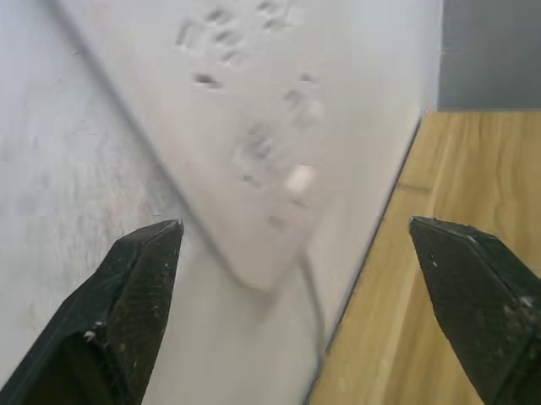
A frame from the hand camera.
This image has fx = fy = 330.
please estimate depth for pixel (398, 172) I'd say 456 millimeters.
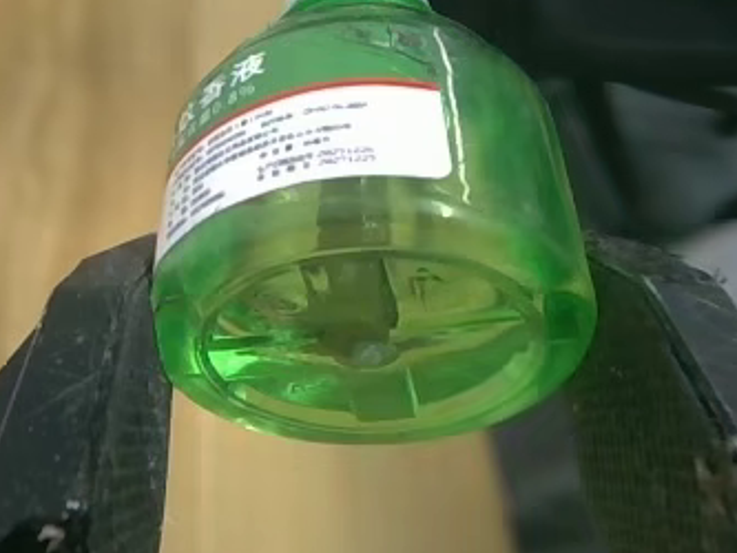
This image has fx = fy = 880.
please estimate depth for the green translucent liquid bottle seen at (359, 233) I'd say 72 millimeters.
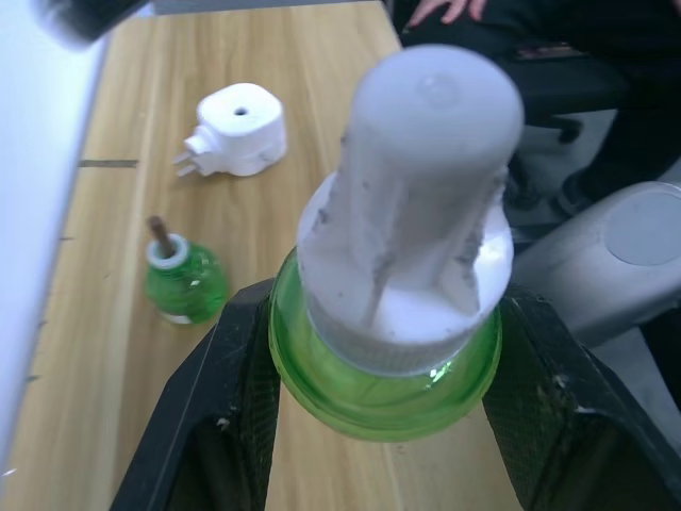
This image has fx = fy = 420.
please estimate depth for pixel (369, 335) I'd say 56 millimeters.
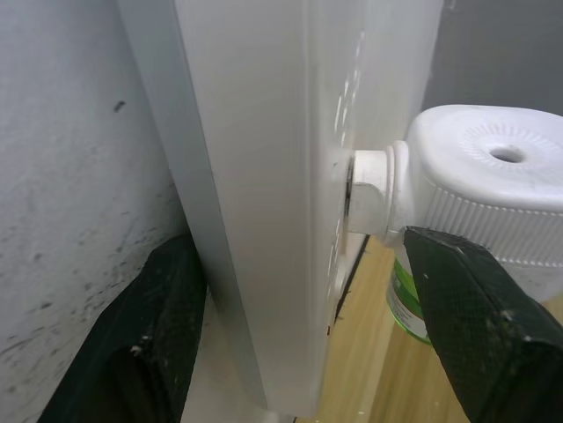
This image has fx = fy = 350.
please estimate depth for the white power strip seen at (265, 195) I'd say 65 millimeters.
